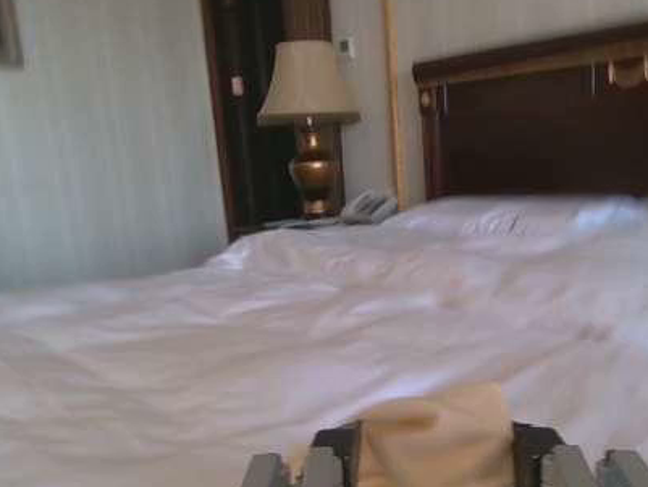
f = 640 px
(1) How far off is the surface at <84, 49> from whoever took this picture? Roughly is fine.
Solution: Estimated at 353cm.
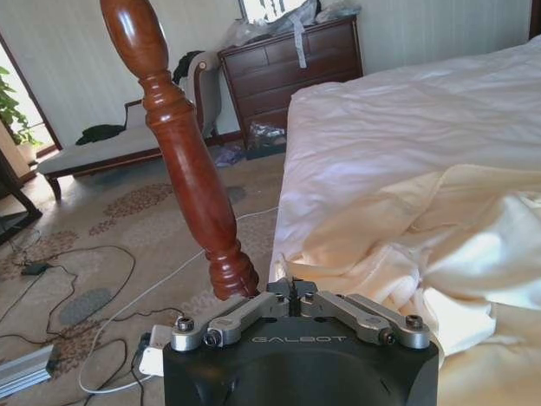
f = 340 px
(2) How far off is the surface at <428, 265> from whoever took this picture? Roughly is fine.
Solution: Estimated at 32cm.
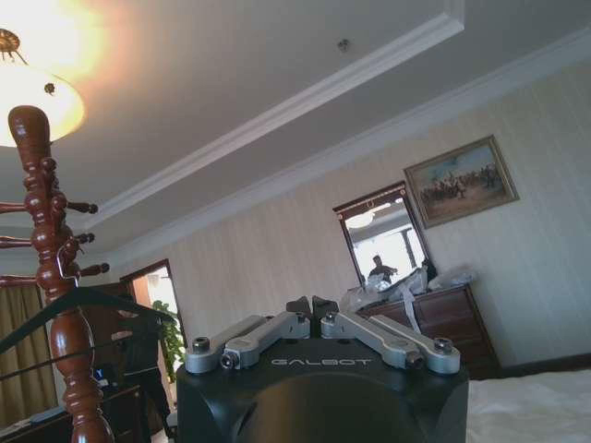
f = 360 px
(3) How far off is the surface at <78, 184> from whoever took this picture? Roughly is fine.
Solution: Estimated at 322cm.
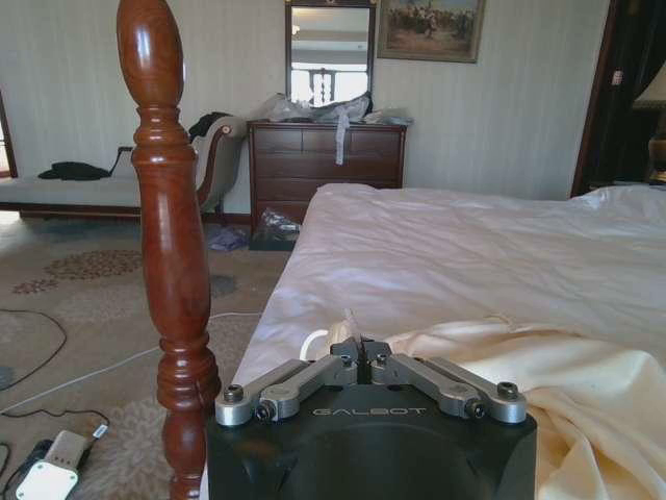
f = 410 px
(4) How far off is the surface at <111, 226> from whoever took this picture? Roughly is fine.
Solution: Estimated at 342cm.
